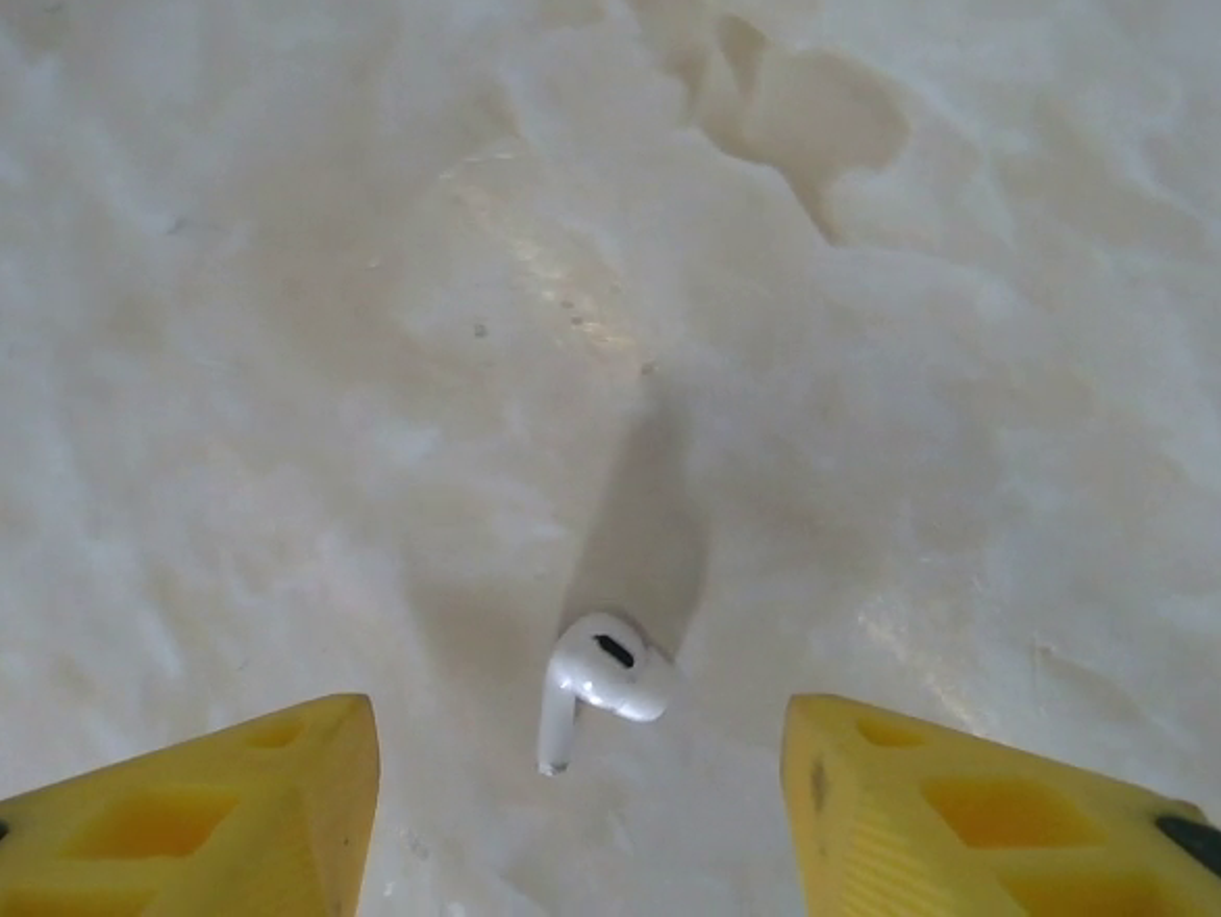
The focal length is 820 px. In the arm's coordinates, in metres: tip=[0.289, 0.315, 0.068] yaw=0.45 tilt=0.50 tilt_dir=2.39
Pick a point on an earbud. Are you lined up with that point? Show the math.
Earbud: at (605, 665)
Spot straight below the gripper: (641, 615)
Error right in the image ≈ -0.006 m
Error up in the image ≈ -0.008 m
Image right, in the arm's axes = (cos(yaw), sin(yaw)) = (cos(0.45), sin(0.45)) = (0.900, 0.435)
Image up, in the arm's axes = (-sin(yaw), cos(yaw)) = (-0.435, 0.900)
Move = error right · image right + error up · image up = -0.006 · (0.900, 0.435) + (-0.008) · (-0.435, 0.900) = (-0.002, -0.010) m
New position = tip + move = (0.289, 0.315) + (-0.002, -0.010) = (0.287, 0.305) m
Distance to move = √((-0.002)² + (-0.010)²) = 0.010 m
Lined up (within 0.02 m)? 0.010 < 0.02, so yes
